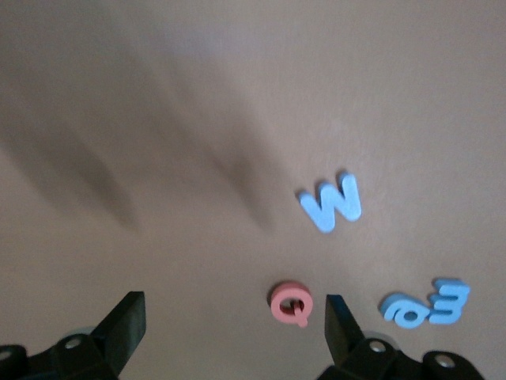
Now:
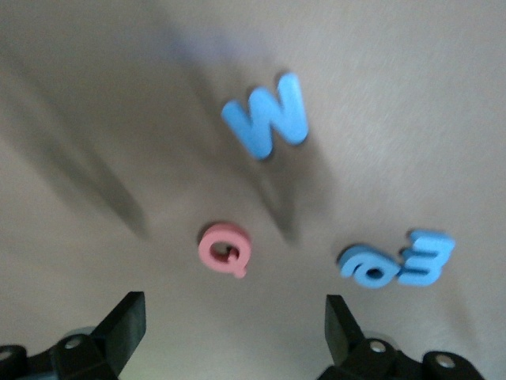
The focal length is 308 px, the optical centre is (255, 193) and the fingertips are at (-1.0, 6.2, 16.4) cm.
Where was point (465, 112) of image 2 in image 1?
[469, 194]
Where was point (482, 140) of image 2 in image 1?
[482, 211]
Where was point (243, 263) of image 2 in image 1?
[305, 315]
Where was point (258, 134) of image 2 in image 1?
[326, 216]
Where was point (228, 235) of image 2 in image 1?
[296, 292]
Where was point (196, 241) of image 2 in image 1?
[267, 298]
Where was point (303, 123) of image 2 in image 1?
[359, 207]
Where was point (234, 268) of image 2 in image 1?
[298, 319]
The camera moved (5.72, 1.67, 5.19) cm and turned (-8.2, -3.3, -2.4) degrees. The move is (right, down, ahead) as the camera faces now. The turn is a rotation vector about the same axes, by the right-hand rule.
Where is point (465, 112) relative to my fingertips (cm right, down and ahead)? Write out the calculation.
Same point in image 1: (469, 194)
Lens distortion: small
With the camera's turn undone = (469, 194) rotated by (8.2, 3.3, 2.4) degrees = (499, 159)
Parallax in y = 159 − 112 = 47 px
Pixels from centre = 159 − 193 = -34 px
Depth = (focal length × move down − pixels from centre × move ahead) / parallax = (308 × 1.67 − (-34) × 5.19) / 47 = (514.36 − (-176.46)) / 47 = 690.82 / 47 = 14.7 cm
Right of the camera ≈ 10.2 cm
Down from the camera ≈ -3.9 cm
Offset = (right, down, depth) − fingertips = (10.2, -3.9, 14.7) − (-1.0, 6.2, 16.4) = (11.2, -10.1, -1.7) cm
Between the fingers? no
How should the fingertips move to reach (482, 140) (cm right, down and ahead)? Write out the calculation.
Same point in image 1: (482, 211)
Lens distortion: small
With the camera's turn undone = (482, 211) rotated by (8.2, 3.3, 2.4) degrees = (510, 177)
Parallax in y = 177 − 140 = 37 px
Pixels from centre = 177 − 193 = -16 px
Depth = (focal length × move down − pixels from centre × move ahead) / parallax = (308 × 1.67 − (-16) × 5.19) / 37 = (514.36 − (-83.04)) / 37 = 597.4 / 37 = 16.1 cm
Right of the camera = (x − centre x) × depth / focal length = (482 − 255) × 16.1 / 308 = 11.9 cm
Down from the camera = (y − centre y) × depth / focal length = (140 − 193) × 16.1 / 308 = -2.8 cm
Offset = (right, down, depth) − fingertips = (11.9, -2.8, 16.1) − (-1.0, 6.2, 16.4) = (12.9, -9.0, -0.3) cm
Between the fingers? no
